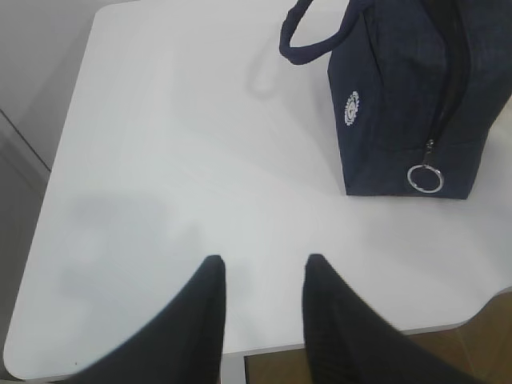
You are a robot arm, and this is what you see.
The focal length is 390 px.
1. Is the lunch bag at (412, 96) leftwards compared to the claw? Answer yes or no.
no
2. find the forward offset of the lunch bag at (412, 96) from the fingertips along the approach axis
Something like 20.7 centimeters.
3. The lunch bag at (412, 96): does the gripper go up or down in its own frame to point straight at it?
Move the gripper up.
